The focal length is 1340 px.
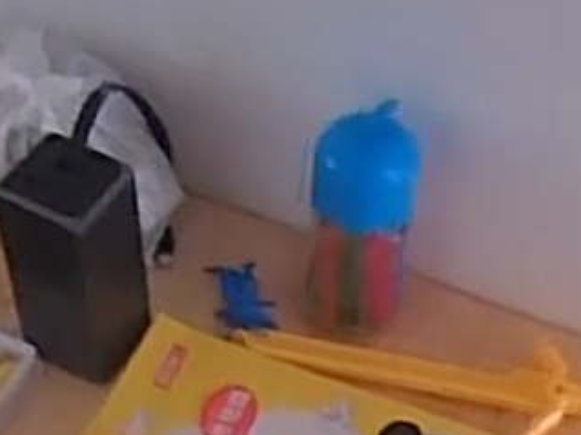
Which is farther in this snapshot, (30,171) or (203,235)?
(203,235)

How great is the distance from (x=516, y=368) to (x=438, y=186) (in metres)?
0.104

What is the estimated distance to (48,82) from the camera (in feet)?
2.271

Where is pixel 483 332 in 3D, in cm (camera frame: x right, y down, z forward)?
(10.3, 6.1, 71.4)

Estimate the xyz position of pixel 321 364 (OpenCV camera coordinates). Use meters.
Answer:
(0.016, 0.077, 0.696)

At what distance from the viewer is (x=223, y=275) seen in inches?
29.18

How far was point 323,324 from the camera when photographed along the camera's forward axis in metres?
0.710

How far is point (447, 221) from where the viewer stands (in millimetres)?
721

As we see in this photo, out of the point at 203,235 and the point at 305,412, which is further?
the point at 203,235

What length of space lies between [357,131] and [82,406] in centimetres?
20.5

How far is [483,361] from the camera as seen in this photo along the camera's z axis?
699 millimetres

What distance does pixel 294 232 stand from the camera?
0.748 meters

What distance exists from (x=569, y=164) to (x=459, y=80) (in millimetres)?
69

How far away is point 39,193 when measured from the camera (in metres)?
0.620

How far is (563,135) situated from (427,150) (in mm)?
76

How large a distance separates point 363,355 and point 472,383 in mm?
58

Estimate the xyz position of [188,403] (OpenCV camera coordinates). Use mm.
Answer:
(-52, 95, 680)

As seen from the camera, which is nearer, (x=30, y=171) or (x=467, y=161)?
(x=30, y=171)

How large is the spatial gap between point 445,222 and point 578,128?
0.331ft

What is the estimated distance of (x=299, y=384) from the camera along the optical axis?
0.688 m

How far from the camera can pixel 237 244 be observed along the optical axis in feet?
2.459
